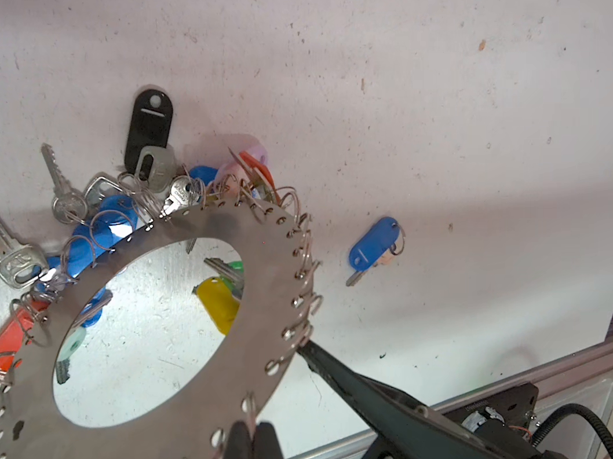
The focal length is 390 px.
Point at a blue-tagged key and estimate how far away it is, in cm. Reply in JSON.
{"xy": [375, 243], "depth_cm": 30.2}
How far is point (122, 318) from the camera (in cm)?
24.8
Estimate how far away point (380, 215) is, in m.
0.304
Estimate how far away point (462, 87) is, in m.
0.300
